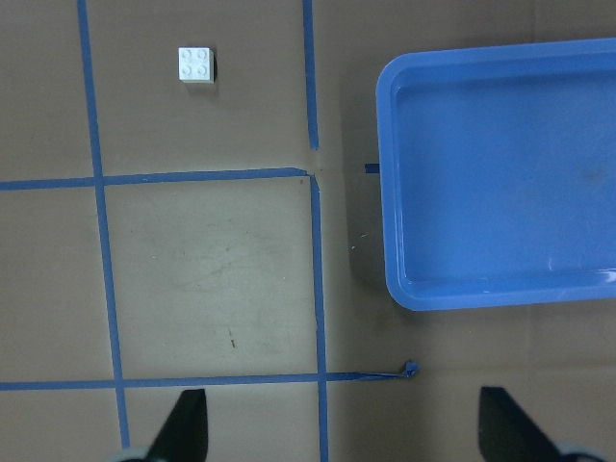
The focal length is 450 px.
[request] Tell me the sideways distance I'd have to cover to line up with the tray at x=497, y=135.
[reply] 0.189 meters right, more or less.
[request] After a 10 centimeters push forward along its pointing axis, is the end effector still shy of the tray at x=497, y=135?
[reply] yes
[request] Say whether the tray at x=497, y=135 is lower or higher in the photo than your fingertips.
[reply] In the photo, the tray at x=497, y=135 appears higher than the fingertips.
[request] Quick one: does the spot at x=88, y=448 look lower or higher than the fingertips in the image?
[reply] In the image, the spot at x=88, y=448 appears lower than the fingertips.
